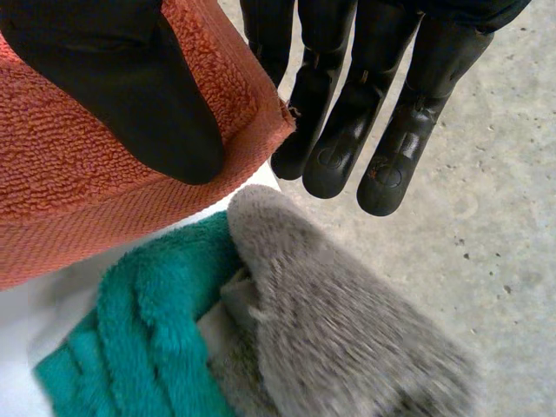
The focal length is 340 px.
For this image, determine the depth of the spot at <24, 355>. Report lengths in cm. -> The camera is 13.4 cm from the spot at <24, 355>.
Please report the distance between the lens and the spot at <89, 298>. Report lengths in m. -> Roughly 0.168 m from the viewpoint.
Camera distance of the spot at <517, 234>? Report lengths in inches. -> The camera is 18.3 in from the spot at <517, 234>.
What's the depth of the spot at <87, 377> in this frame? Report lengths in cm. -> Depth: 13.4 cm.
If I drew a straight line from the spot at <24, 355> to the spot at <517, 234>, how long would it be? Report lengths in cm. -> Roughly 54.4 cm in a straight line.
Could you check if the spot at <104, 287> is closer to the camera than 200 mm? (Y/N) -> Y
